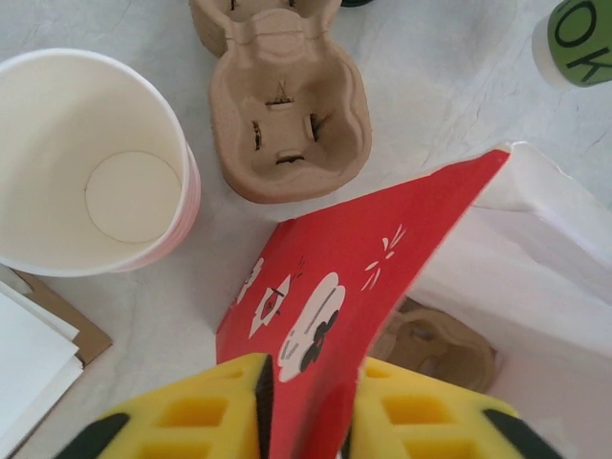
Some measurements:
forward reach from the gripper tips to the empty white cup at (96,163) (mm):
160
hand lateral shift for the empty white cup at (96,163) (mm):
128 to the left
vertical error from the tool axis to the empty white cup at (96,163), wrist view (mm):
8 up
